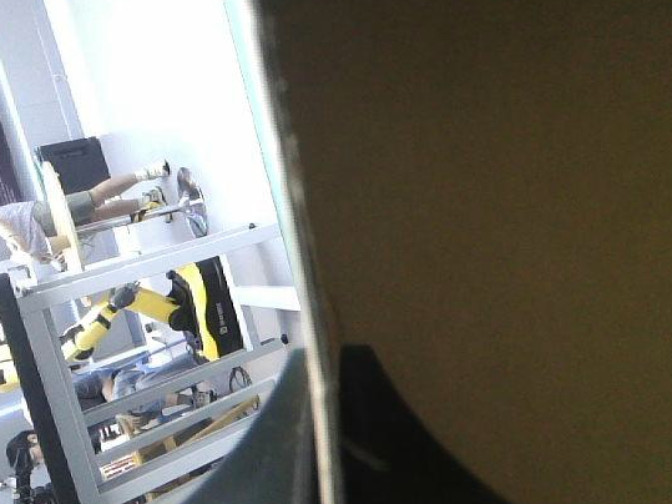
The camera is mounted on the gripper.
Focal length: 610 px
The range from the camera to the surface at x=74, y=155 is 5.15 metres.
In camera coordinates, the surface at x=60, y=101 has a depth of 5.13 metres.
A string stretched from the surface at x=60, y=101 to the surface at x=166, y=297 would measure 2.39 metres.
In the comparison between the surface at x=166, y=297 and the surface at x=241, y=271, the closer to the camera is the surface at x=241, y=271.
